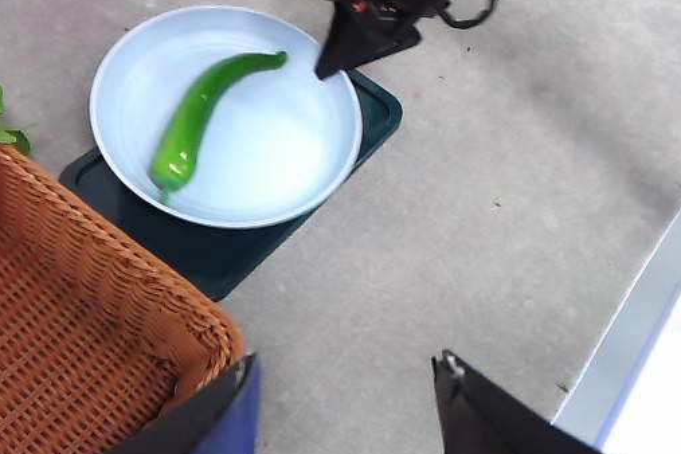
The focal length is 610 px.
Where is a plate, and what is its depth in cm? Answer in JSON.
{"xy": [281, 141], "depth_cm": 52.1}
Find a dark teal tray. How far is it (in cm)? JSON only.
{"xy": [215, 258], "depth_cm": 46.1}
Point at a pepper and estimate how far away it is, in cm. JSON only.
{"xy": [173, 161], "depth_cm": 47.4}
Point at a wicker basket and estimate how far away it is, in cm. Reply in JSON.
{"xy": [58, 335], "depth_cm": 40.9}
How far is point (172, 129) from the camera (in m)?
0.487
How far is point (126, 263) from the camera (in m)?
0.388
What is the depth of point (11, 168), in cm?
40.7
